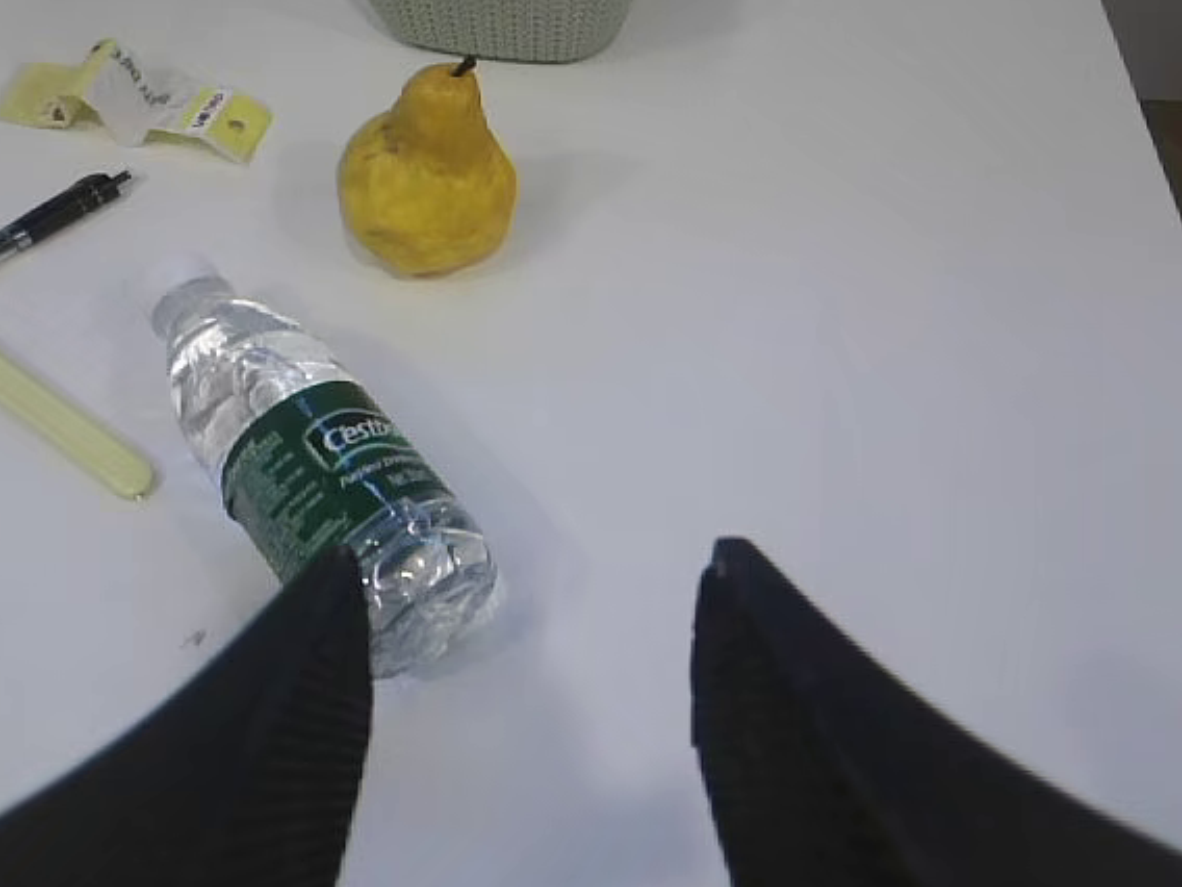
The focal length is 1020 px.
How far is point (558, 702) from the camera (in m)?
0.337
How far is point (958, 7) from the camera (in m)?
0.536
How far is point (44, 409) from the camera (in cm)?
38.9
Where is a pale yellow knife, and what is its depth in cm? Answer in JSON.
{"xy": [86, 442], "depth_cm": 38.2}
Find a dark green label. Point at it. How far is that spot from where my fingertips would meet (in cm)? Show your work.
Where the fingertips would meet: pixel (526, 570), depth ≈ 12.1 cm
Dark green label: pixel (313, 469), depth ≈ 32.0 cm
Forward = object depth - fingertip depth = 32.0 - 12.1 = 19.9 cm
Right of the fingertips ≈ -6.9 cm
Down from the fingertips ≈ 1.0 cm
Straight-line distance = sqrt(forward^2 + right^2 + down^2) = sqrt(19.9^2 + (-6.9)^2 + 1.0^2) = 21.1 cm
